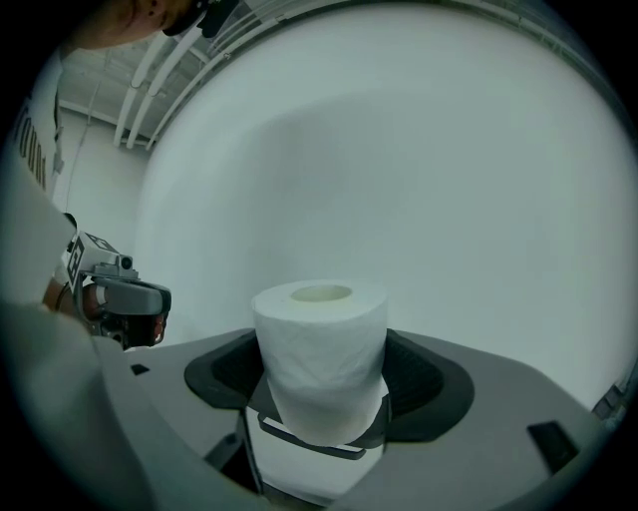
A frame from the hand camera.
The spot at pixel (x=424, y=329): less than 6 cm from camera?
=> No
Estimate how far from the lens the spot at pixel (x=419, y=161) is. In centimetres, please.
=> 16.0
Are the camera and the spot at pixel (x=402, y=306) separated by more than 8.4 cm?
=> Yes
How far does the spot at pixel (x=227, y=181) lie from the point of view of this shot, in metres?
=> 0.285
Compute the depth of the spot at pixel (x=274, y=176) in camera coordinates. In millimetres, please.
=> 237
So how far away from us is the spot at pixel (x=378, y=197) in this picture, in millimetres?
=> 179
